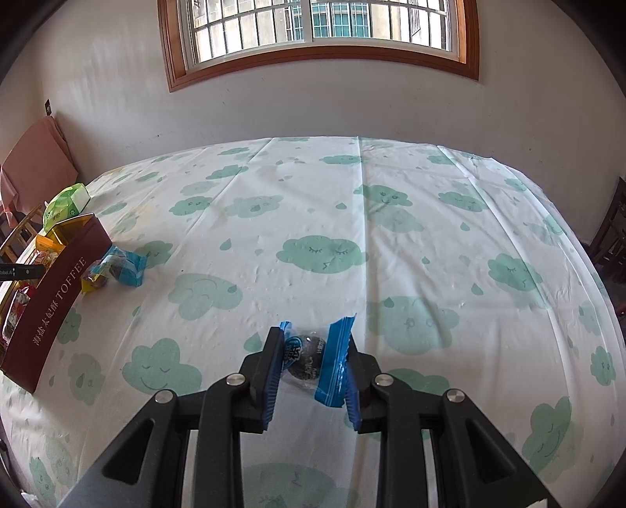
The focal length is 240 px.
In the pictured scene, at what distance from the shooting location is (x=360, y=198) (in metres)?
0.253

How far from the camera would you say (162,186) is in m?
0.347

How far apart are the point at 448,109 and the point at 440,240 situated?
3.367ft

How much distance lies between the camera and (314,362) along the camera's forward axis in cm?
10.2

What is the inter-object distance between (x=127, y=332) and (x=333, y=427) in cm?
17.0

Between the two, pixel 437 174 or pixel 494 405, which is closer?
pixel 494 405

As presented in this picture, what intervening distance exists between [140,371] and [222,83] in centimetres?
127.7

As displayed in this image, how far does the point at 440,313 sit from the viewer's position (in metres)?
0.147

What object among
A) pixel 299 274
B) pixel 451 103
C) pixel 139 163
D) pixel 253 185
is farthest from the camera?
pixel 451 103

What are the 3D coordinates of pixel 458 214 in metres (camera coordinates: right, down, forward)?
(0.169, -0.063, 0.228)

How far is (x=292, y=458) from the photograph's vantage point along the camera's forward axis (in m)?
0.095

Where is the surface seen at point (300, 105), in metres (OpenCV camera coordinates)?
(-0.036, -0.755, 0.915)

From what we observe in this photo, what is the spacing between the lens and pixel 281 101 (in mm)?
911

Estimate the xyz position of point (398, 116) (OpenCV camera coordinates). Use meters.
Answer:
(0.402, -0.686, 0.858)

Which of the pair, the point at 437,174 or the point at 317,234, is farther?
the point at 437,174

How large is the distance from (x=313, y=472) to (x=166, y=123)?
1.600 meters

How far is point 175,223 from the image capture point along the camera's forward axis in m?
0.252

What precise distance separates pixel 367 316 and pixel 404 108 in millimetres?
1074

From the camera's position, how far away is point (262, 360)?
0.278 ft

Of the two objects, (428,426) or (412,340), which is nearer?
(428,426)

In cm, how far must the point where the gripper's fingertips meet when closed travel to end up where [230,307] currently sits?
6.7

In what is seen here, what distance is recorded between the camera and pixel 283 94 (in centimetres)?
88.5

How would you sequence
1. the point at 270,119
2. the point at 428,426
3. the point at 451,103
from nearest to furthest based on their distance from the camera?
the point at 428,426 → the point at 451,103 → the point at 270,119

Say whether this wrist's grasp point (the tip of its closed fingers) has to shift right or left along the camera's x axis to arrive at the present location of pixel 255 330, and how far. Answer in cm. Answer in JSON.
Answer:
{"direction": "left", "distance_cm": 3.5}

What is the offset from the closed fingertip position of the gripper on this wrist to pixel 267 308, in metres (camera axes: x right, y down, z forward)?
(-0.029, -0.010, 0.034)

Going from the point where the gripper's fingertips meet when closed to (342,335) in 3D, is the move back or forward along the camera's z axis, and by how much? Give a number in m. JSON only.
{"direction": "back", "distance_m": 0.031}

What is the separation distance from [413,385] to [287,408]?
0.237 ft
